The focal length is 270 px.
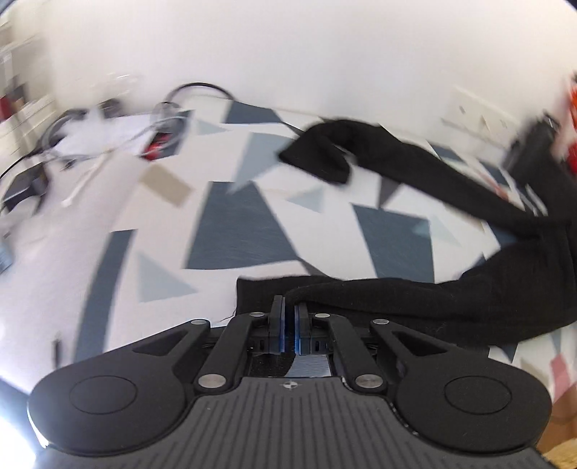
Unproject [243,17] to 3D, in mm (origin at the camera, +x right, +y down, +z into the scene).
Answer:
(-81, -392, 351)

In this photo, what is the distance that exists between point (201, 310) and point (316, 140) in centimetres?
28.7

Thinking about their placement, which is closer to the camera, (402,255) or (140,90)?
(402,255)

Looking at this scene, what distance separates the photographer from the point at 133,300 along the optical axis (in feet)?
0.644

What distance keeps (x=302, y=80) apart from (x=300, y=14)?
0.138m

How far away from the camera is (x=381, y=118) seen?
0.515 metres

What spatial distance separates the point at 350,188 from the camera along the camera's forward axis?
35.1 cm

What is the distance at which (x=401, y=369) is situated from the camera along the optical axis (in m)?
0.066

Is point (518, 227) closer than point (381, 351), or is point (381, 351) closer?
point (381, 351)

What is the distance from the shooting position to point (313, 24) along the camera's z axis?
0.368 m

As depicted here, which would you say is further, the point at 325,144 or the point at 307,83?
the point at 307,83

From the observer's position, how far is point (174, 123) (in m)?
0.414

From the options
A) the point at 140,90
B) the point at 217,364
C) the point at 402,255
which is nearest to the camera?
the point at 217,364

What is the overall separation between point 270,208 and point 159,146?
0.225m

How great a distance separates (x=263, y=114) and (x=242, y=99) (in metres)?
0.061

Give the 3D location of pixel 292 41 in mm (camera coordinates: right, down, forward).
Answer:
(6, -359, 393)

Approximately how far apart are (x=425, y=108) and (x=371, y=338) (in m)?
0.587

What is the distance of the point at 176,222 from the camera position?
269mm

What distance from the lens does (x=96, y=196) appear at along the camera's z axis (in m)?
0.244

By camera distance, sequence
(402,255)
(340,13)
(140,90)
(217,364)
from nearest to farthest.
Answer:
(217,364) → (402,255) → (340,13) → (140,90)

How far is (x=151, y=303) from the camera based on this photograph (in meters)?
0.202

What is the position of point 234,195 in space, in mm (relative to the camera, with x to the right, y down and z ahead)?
(-65, -52, 313)

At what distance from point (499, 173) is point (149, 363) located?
0.821 m
